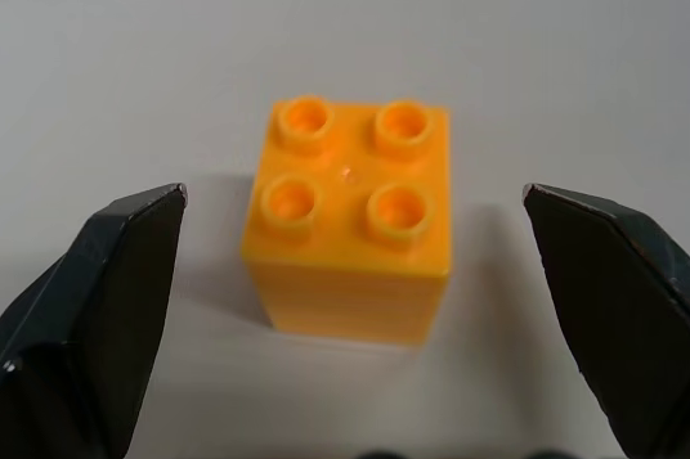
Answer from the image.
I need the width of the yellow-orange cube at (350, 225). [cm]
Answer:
3.0 cm
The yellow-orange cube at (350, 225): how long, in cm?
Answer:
4.3 cm
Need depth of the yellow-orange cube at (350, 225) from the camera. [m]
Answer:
0.076 m
